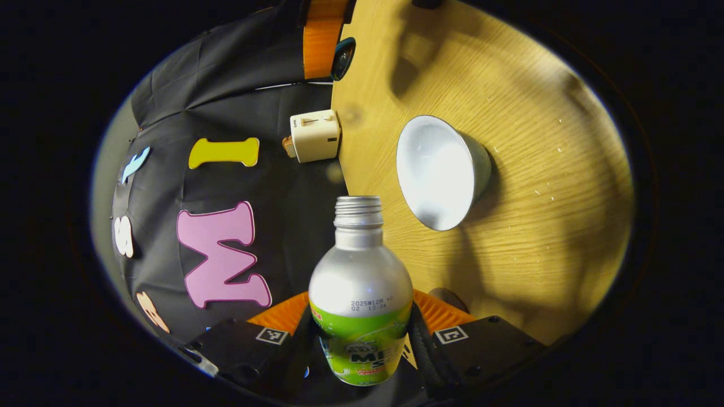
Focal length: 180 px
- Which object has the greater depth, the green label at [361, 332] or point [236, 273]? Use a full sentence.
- Measured from the camera, the farther of the green label at [361, 332] and point [236, 273] is point [236, 273].
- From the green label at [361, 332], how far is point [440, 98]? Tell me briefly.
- Straight-line distance, the green label at [361, 332] to point [440, 98]: 7.6 in.
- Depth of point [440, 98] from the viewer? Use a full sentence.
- Point [440, 98] is at a depth of 4.6 in.
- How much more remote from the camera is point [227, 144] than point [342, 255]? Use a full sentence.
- Taking point [342, 255] as the reference, point [227, 144] is farther away by 15.2 in.
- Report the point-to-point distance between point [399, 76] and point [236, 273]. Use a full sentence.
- Point [236, 273] lies at a distance from point [399, 76] of about 22.3 in.
